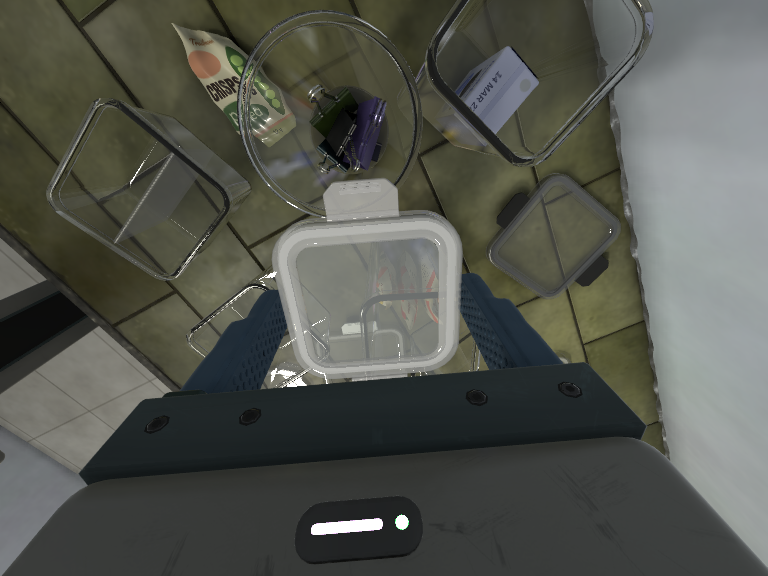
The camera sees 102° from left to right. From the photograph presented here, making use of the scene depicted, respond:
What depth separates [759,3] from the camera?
0.544ft

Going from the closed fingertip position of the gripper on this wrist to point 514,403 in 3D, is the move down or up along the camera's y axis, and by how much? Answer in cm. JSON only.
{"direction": "down", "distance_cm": 1.9}

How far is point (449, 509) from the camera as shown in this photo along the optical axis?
1.90 inches

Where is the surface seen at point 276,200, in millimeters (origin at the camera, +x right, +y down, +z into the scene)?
(-110, -90, 318)

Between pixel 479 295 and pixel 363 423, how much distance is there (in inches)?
3.52

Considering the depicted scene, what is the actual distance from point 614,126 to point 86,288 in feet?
1.915

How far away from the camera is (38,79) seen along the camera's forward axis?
26.6 centimetres

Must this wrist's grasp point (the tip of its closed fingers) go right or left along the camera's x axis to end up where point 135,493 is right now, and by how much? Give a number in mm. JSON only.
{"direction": "left", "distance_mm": 37}

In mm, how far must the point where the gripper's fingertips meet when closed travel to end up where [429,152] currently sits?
203

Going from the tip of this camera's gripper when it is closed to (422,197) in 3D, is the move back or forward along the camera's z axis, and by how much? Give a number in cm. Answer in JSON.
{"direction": "forward", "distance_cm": 15.8}

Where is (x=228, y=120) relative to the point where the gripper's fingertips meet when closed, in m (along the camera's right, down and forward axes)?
(-0.137, -0.160, 0.121)

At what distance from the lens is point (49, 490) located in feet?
5.318

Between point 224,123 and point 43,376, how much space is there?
6.344ft

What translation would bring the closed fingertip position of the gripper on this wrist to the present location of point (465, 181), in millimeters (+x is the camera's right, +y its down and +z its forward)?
(90, -114, 153)

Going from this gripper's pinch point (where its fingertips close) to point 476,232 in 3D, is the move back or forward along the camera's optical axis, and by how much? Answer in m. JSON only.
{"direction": "forward", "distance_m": 0.177}

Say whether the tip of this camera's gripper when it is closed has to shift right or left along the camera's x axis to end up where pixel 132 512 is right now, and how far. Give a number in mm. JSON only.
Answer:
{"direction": "left", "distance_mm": 35}

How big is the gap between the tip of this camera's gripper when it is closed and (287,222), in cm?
20.4

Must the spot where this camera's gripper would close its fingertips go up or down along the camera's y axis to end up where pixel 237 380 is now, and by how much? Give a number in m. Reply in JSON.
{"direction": "down", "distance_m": 0.026}

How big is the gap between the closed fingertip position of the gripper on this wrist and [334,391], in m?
0.092

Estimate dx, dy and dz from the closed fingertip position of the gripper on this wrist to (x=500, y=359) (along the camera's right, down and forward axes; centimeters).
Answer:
(4.7, 2.0, -5.6)
